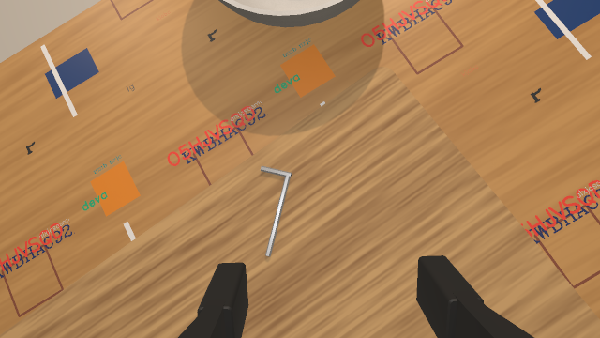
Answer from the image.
> Which way and how far, horizontally and vertically, to line the fingers up with point [592, 66]?
183 millimetres right, 84 millimetres up
> what correction lines the end effector up with point [208, 0]? horizontal and vertical
82 millimetres left, 136 millimetres up
> For alignment with point [166, 314], how should the TCP move across and up or down in its own frame?
102 millimetres left, 80 millimetres down
